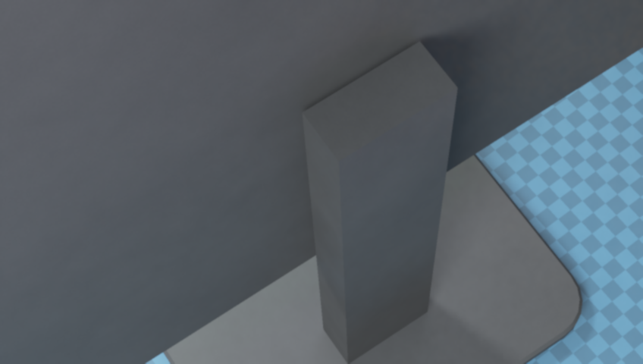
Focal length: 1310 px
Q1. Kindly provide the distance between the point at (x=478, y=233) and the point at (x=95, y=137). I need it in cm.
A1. Approximately 38.2 cm.

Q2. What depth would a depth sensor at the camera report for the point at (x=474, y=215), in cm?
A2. Roughly 77.2 cm.

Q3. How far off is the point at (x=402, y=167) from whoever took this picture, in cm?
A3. It's roughly 53.7 cm from the lens.

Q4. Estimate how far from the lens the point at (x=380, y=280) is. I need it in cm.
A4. It's 64.4 cm away.

